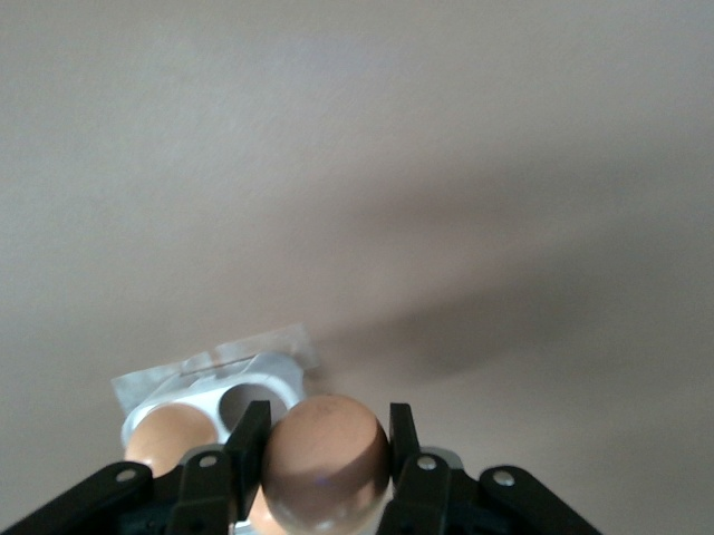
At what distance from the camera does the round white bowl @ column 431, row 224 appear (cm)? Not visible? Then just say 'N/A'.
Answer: N/A
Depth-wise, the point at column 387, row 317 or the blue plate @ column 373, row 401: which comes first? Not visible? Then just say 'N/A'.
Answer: N/A
